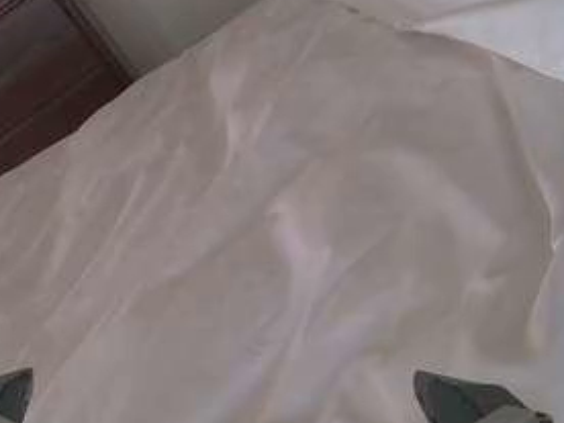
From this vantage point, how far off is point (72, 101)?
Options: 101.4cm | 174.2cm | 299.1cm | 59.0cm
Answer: 299.1cm
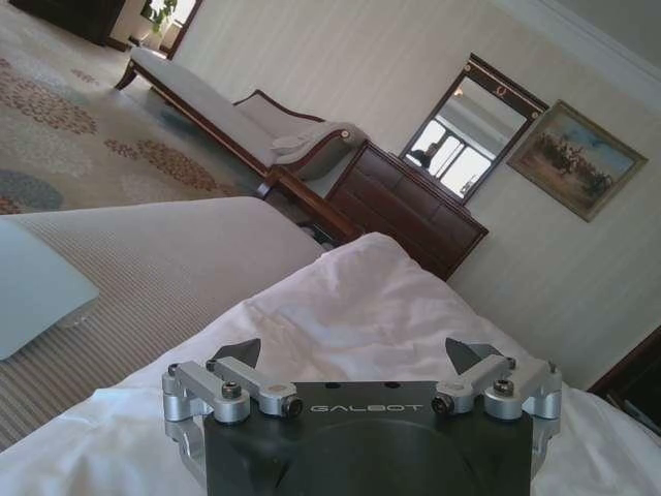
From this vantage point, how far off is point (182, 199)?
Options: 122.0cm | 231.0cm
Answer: 231.0cm
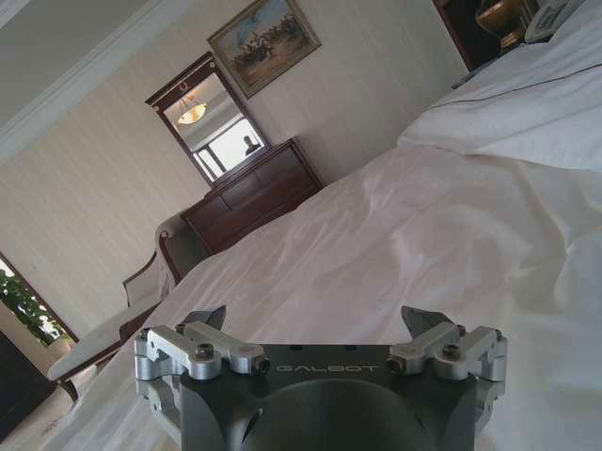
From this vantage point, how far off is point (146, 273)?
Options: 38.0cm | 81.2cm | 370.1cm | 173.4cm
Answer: 370.1cm
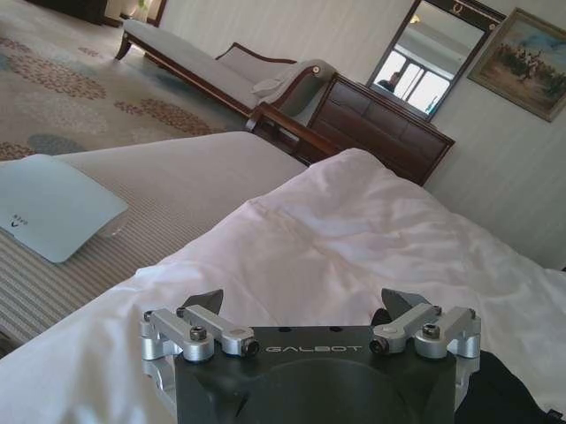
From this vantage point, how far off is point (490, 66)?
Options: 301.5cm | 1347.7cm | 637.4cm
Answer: 301.5cm
